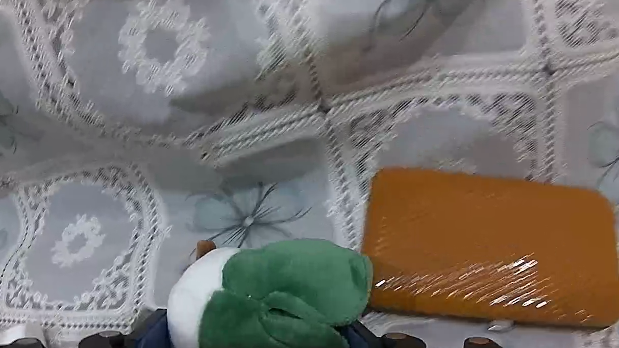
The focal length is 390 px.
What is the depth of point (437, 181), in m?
0.18
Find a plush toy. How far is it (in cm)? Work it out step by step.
Location: (254, 318)
Edge pixels: (167, 320), (339, 333)
Size in pixels = √((339 - 167)² + (333 - 320)²) = 172 px
Physical size ≈ 5.4 cm
Depth = focal length × physical size / size in pixels = 390 × 5.4 / 172 = 12.2 cm
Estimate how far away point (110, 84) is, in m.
0.17
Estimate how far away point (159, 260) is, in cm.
22.6
